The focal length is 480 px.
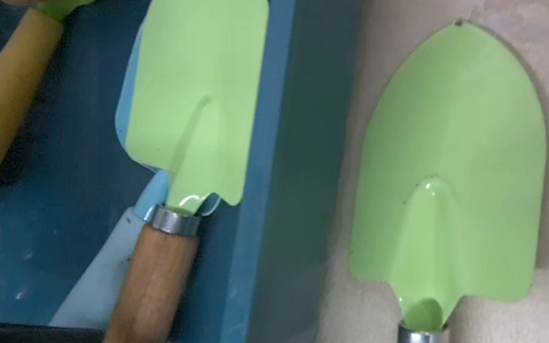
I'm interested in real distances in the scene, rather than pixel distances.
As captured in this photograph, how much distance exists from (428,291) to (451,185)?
36 mm

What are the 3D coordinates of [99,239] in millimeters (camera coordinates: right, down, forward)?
(-83, 33, 286)

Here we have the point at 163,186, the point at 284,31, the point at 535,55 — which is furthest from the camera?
the point at 163,186

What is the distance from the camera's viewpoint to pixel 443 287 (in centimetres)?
15.7

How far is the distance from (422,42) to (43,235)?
230mm

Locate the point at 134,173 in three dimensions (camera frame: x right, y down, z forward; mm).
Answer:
(-64, 1, 275)

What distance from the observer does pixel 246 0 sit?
190 mm

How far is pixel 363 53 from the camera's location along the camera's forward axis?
201 mm

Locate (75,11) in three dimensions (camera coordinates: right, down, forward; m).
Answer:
(-0.101, -0.082, 0.315)

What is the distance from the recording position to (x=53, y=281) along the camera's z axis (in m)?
0.302

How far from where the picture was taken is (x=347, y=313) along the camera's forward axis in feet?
0.642

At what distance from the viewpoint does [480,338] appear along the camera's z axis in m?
0.160

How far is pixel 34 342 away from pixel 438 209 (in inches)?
6.70

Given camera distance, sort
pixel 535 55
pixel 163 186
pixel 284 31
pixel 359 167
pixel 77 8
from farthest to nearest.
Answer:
pixel 77 8 → pixel 163 186 → pixel 359 167 → pixel 535 55 → pixel 284 31

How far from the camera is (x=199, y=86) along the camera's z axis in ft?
0.689

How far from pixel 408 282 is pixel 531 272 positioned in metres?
0.043

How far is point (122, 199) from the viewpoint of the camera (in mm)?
278

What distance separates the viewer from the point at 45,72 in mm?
324

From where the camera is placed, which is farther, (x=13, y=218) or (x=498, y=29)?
(x=13, y=218)

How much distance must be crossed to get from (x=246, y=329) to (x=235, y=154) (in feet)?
0.274

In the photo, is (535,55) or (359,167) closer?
(535,55)

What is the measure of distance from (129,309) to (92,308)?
0.090ft

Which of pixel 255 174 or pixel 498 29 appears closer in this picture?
pixel 255 174
